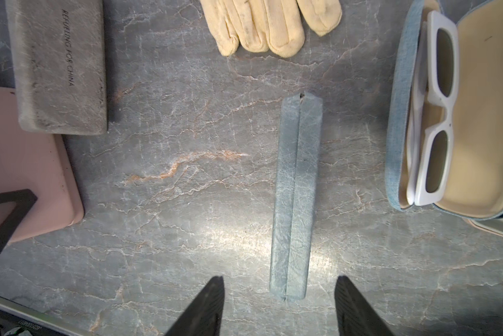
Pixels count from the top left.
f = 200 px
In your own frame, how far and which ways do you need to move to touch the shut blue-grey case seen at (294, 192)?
0.5 in right / 0.2 in up / 3.0 in forward.
